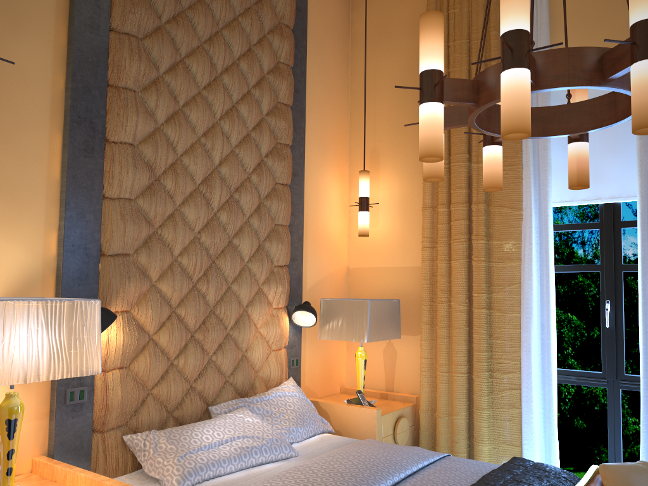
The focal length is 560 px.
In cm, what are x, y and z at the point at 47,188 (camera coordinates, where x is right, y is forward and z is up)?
(-131, 267, 32)

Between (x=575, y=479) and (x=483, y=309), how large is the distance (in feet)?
4.40

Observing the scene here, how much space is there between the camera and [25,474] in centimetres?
253

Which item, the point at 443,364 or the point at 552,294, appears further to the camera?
the point at 443,364

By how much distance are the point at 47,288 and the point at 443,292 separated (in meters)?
2.61

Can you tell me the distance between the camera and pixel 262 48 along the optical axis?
3.84m

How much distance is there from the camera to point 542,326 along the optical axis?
3.80 metres

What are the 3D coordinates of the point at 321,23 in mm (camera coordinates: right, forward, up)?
(-18, 4605, 1896)

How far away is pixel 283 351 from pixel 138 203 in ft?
4.98

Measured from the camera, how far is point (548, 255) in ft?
12.5

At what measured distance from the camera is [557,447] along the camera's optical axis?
3.71m

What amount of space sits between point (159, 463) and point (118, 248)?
1086mm

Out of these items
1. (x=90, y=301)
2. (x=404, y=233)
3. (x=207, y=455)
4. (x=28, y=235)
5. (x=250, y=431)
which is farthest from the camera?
(x=404, y=233)

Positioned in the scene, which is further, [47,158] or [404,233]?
[404,233]

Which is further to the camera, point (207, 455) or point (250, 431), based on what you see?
point (250, 431)

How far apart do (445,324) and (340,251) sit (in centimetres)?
114

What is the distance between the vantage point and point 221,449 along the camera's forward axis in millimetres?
2884

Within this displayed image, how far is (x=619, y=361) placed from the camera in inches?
150

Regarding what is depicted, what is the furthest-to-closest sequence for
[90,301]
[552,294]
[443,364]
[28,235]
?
1. [443,364]
2. [552,294]
3. [28,235]
4. [90,301]

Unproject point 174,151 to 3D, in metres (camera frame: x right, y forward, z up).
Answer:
(-0.86, 3.22, 0.59)

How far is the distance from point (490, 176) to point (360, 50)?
280 cm

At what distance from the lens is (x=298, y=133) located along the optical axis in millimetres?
4215

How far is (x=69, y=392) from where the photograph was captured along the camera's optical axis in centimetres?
266
